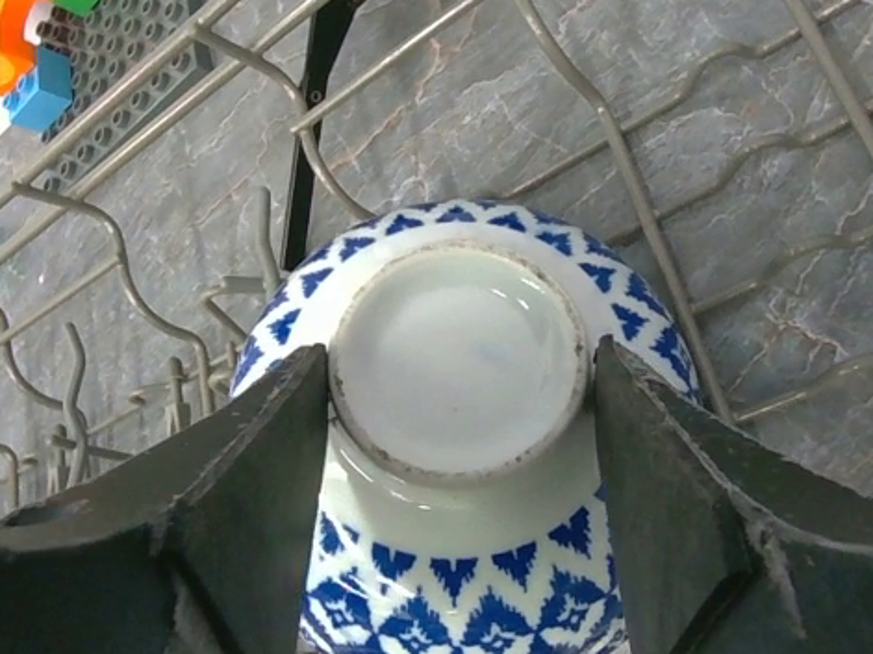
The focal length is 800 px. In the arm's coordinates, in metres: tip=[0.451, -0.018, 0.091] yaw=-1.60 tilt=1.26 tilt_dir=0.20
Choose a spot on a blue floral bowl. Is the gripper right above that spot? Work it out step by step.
Blue floral bowl: at (460, 297)
Going straight down, the gripper lands at: (461, 361)
Gap right in the image ≈ 0.003 m
Gap up in the image ≈ 0.011 m
Image right, in the arm's axes = (cos(yaw), sin(yaw)) = (cos(-1.60), sin(-1.60)) = (-0.029, -1.000)
Image up, in the arm's axes = (-sin(yaw), cos(yaw)) = (1.000, -0.029)
Move = gap right · image right + gap up · image up = 0.003 · (-0.029, -1.000) + 0.011 · (1.000, -0.029) = (0.011, -0.003) m
Target = tip + move = (0.451, -0.018) + (0.011, -0.003) = (0.462, -0.021) m
Distance to move = √(0.011² + (-0.003)²) = 0.011 m
Lined up (within 0.02 m)? 0.011 < 0.02, so yes
